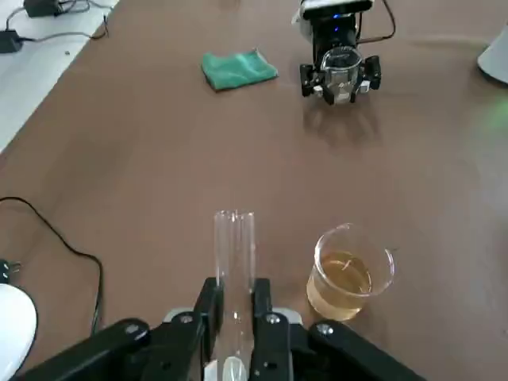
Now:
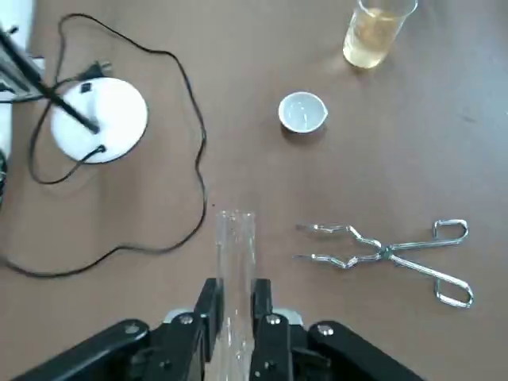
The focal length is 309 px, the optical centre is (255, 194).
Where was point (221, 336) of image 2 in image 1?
moved
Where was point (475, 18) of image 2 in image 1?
[478, 267]
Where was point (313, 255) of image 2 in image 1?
out of view
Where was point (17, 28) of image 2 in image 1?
out of view
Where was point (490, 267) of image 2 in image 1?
out of view
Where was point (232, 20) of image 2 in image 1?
[183, 226]
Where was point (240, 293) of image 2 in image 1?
moved
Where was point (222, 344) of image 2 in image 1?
moved
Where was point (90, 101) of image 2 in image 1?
out of view
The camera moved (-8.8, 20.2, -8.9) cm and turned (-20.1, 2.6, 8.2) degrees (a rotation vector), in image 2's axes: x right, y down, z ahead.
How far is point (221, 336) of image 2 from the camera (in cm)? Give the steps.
In image 1: it moved, so can't triangulate
Depth by eye ≈ 13.1 cm
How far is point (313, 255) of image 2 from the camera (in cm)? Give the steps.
In image 1: out of view, so can't triangulate
Depth by eye ≈ 40.0 cm
